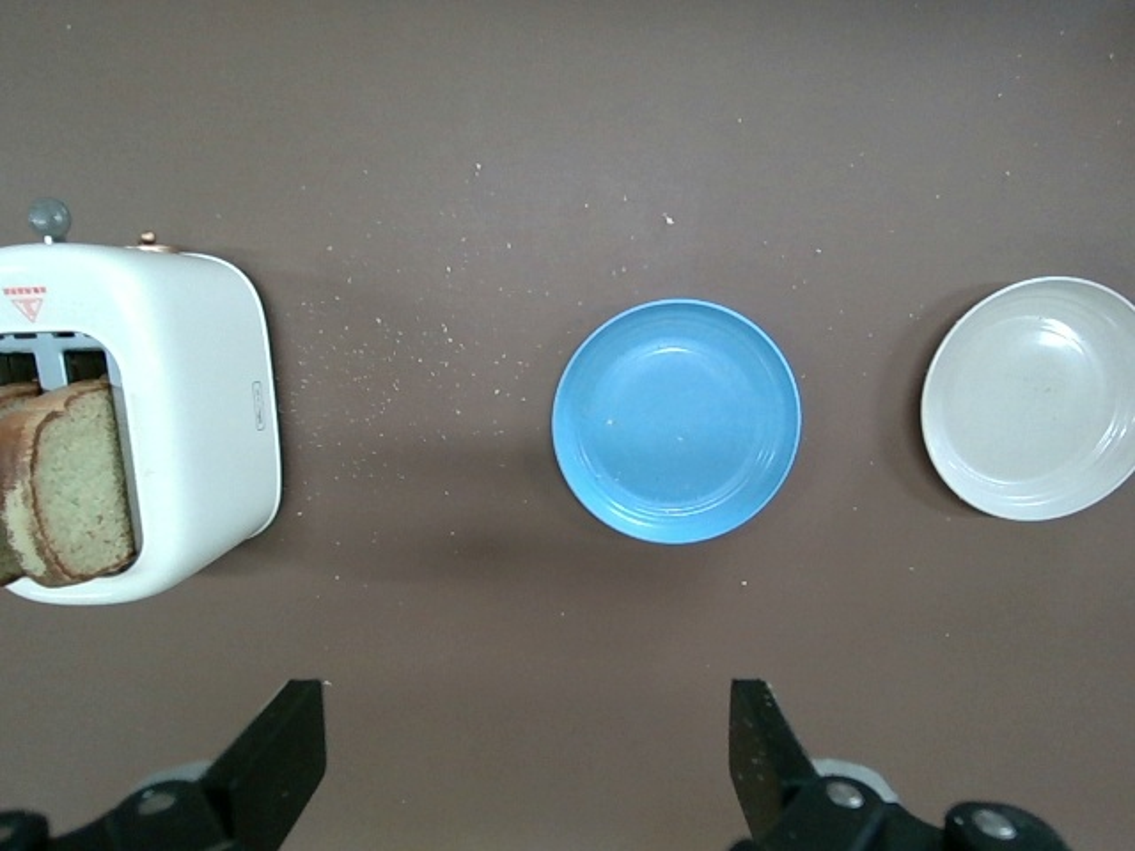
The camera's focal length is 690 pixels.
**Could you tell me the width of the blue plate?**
19.8 cm.

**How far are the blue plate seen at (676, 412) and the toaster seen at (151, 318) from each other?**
37.4 cm.

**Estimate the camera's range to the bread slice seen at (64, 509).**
36.5 cm.

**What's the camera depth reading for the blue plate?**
56.3 cm.

